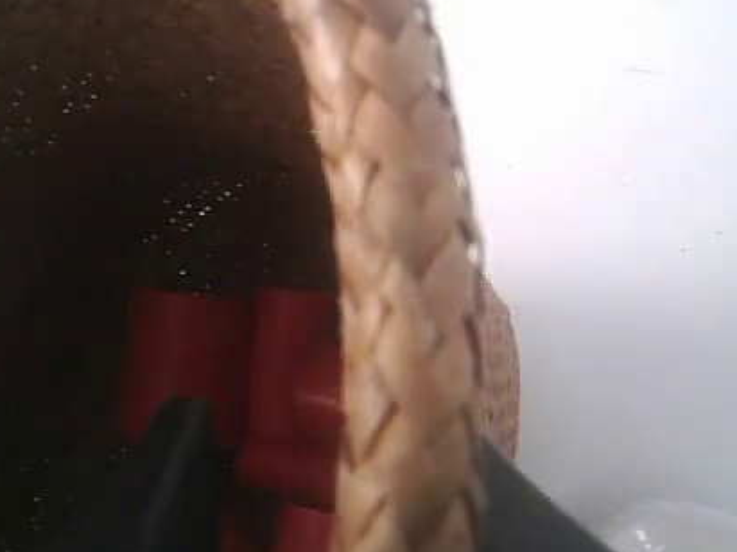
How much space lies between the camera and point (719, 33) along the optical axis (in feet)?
1.19

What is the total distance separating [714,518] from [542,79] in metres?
0.18

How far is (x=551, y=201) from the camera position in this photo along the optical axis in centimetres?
36.3

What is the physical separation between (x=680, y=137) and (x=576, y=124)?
0.129 ft

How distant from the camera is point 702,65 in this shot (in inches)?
14.21

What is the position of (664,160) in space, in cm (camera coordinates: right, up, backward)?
(11.3, 4.5, -35.3)

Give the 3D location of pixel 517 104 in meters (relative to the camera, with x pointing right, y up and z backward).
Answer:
(0.063, 0.073, -0.383)

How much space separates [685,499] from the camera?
12.27 inches

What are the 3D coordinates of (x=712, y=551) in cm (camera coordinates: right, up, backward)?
(11.1, -8.9, -30.5)

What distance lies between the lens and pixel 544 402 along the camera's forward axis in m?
0.34

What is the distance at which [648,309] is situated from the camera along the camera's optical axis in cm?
33.7

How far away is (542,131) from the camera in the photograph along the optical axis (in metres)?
0.38

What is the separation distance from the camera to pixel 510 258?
0.36 meters

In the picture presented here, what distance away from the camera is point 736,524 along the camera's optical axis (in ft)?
1.00
